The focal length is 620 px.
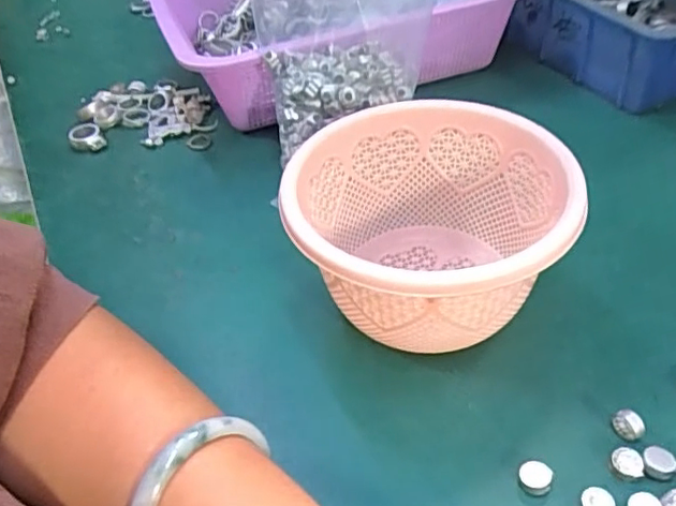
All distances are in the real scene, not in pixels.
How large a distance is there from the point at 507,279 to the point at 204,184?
0.278m

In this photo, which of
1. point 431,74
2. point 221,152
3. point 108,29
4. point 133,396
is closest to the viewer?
point 133,396

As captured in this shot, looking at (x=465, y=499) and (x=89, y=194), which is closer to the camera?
(x=465, y=499)

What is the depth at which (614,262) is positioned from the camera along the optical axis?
1.274 feet

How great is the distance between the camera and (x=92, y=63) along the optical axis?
0.634 meters

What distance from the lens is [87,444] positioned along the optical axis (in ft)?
0.812

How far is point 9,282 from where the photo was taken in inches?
9.87

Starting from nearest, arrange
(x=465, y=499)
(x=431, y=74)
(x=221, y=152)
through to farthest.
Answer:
(x=465, y=499)
(x=221, y=152)
(x=431, y=74)

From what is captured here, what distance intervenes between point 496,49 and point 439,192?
0.220 m

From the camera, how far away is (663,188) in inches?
16.92

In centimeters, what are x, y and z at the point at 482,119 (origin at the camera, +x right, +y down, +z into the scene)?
(8.3, -7.7, 35.9)

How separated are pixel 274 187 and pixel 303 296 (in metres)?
0.115

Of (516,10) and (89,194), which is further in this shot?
(516,10)

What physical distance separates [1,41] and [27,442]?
0.581 m

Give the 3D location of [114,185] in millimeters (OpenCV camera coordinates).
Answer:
(-171, -51, 477)

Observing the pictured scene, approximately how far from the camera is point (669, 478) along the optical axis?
278mm

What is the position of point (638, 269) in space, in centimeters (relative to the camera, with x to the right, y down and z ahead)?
(18.3, 1.0, 38.0)

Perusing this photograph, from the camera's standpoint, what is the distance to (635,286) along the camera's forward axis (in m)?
0.371

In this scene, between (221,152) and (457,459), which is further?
(221,152)

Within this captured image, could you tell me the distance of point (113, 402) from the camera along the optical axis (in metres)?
0.254

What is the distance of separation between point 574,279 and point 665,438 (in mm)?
108

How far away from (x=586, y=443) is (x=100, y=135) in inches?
16.89

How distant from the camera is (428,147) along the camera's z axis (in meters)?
0.380
